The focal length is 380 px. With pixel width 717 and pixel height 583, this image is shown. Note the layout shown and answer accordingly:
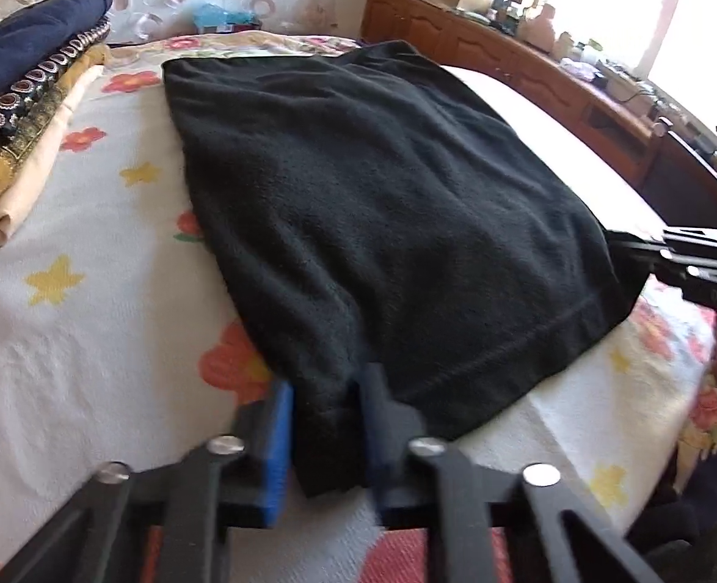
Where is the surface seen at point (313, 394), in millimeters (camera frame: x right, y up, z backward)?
(-13, -30, -108)

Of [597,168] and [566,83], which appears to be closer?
[597,168]

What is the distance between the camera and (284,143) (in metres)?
0.180

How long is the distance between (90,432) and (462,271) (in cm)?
15.3

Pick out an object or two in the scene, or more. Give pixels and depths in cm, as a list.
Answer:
- wooden cabinet [520,56]: 117.1 cm
- flowered bed sheet [49,349]: 10.6 cm
- black fleece garment [373,215]: 16.2 cm

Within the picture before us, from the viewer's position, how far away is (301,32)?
1.711m

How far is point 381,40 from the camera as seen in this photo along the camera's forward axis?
178.3cm

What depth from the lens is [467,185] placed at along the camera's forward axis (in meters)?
0.198

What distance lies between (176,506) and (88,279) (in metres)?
0.117

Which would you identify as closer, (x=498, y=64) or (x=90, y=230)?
(x=90, y=230)

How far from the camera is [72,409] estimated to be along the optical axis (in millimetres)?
97

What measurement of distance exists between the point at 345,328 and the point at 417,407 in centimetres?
3.6

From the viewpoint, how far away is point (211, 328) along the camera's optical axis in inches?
5.18

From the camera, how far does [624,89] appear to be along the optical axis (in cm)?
110.4

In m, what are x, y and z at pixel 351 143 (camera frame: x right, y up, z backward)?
(-0.003, 0.077, -0.189)

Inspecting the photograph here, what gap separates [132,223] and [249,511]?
14.4cm

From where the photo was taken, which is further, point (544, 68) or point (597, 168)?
point (544, 68)

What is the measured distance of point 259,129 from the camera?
0.615 ft
